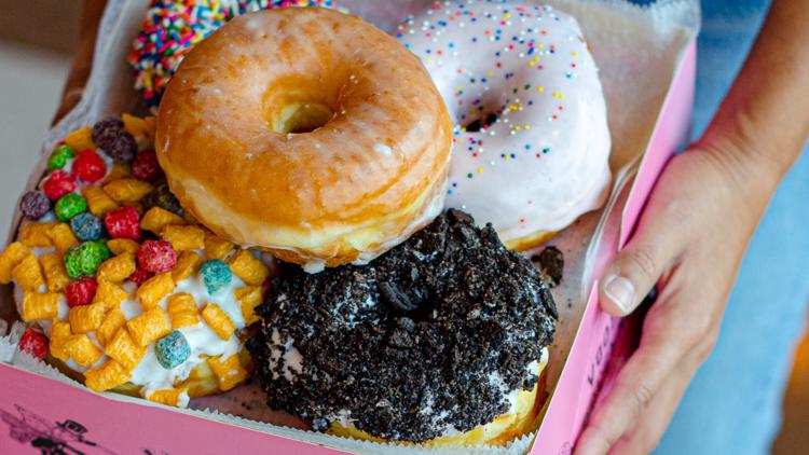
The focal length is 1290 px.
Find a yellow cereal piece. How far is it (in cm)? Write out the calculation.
Pixel: (127, 190)
Edge pixels: (104, 190), (153, 188)
Apparent span = sqrt((153 - 104)**2 + (190 - 188)**2) = 49 px
Actual span ~ 1.5 cm
Distance from the camera = focal length * actual span / apparent span = 1290 * 1.5 / 49 = 39.5 cm
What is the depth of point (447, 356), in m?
0.349
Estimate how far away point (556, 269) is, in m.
0.399
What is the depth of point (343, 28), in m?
0.369
